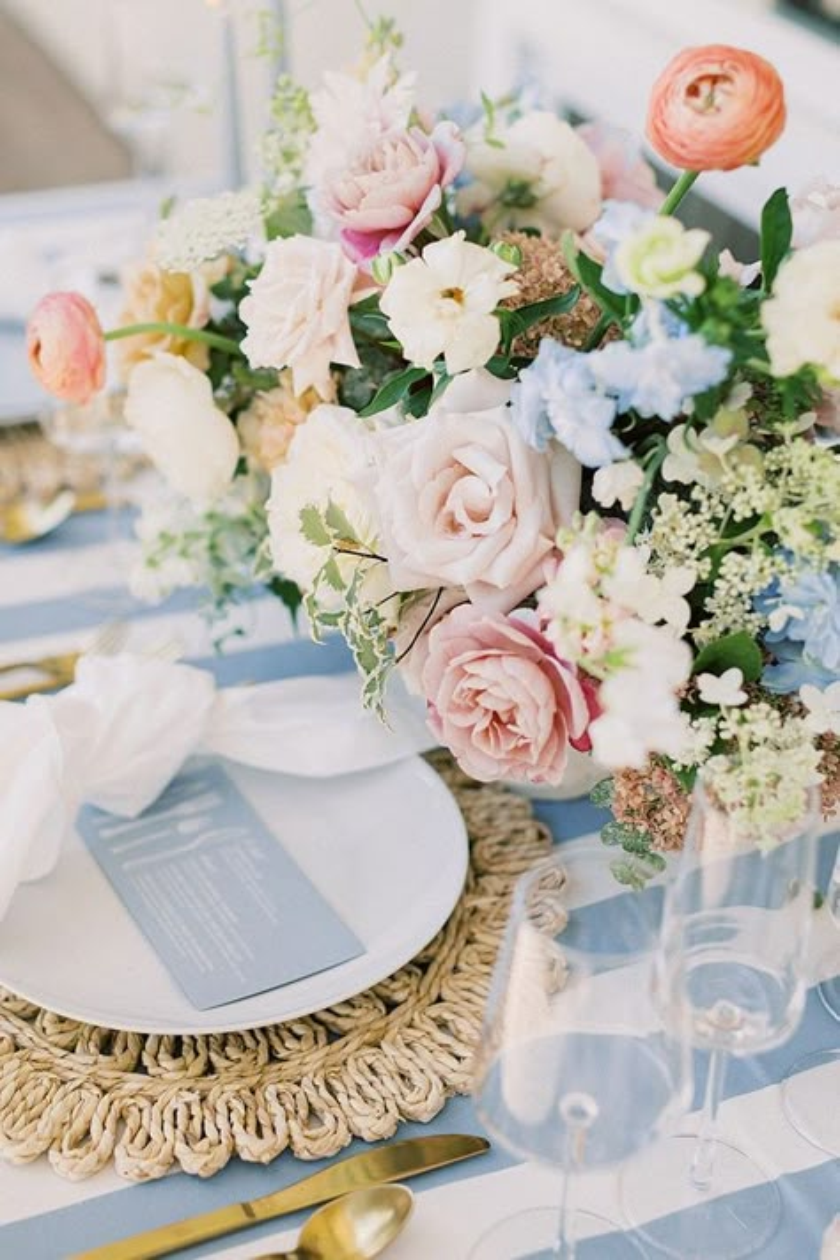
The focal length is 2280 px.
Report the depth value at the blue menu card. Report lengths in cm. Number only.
109.9
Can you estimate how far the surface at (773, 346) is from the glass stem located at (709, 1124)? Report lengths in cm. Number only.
32.4
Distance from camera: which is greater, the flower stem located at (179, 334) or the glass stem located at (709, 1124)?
flower stem
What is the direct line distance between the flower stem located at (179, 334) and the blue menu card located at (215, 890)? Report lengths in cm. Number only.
29.3
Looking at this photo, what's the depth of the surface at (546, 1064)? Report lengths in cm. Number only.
86.0
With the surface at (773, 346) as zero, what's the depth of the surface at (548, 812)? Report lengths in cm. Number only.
31.3
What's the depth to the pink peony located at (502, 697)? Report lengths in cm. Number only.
96.8
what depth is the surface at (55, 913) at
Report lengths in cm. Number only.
108.4
